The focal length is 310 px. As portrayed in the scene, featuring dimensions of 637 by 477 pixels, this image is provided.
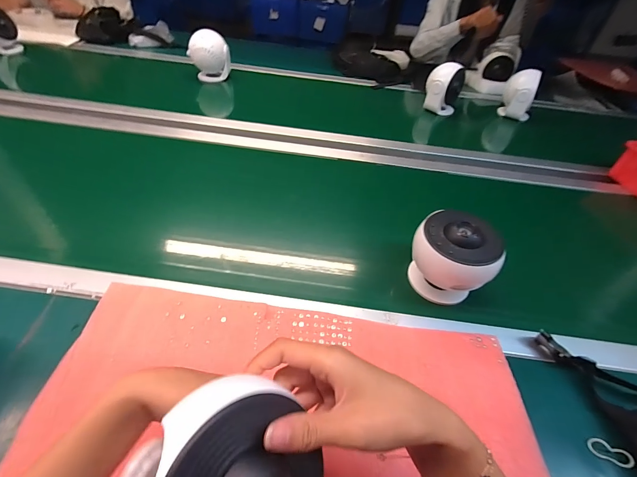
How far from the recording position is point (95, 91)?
1.715 m

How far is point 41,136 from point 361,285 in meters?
1.378

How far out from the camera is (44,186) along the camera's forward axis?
1.121 meters

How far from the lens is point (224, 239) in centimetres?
163.5

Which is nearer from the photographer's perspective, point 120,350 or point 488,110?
point 120,350

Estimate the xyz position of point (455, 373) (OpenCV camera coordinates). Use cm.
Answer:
(16.5, 16.3, 37.4)

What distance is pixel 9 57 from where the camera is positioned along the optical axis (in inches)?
40.91

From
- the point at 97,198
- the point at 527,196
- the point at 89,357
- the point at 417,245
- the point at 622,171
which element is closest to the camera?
the point at 89,357

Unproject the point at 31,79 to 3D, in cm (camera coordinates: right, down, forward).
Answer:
(-103.2, -57.3, 111.4)

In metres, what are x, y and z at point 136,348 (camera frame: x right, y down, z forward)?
(-0.217, 0.131, 0.370)

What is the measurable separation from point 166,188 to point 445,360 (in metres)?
1.381

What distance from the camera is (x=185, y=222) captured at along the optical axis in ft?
4.931

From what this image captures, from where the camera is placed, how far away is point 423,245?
0.432 meters

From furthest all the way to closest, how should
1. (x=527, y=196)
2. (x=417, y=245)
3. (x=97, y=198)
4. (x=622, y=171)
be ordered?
(x=97, y=198) > (x=527, y=196) > (x=622, y=171) > (x=417, y=245)

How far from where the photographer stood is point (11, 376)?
0.355 meters

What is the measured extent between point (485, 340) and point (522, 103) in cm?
88.0

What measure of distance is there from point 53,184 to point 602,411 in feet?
5.139

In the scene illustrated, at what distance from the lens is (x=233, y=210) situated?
156.1 cm

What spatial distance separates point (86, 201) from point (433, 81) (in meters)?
1.348

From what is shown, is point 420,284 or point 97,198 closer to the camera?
point 420,284

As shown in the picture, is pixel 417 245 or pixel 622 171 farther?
pixel 622 171

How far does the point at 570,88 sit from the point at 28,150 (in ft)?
6.625

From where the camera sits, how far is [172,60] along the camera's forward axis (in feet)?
4.100
